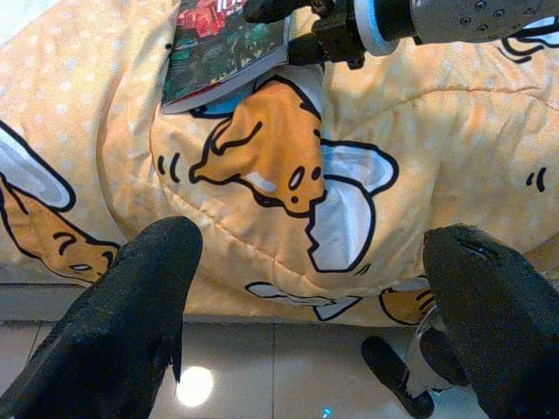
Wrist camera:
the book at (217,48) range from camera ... 359 millimetres
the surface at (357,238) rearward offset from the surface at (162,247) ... 274 millimetres
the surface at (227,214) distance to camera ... 374 millimetres
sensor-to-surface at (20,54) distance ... 378 millimetres
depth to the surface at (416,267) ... 413 millimetres
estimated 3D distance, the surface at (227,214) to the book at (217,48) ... 170 millimetres
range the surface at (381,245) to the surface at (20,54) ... 432 millimetres
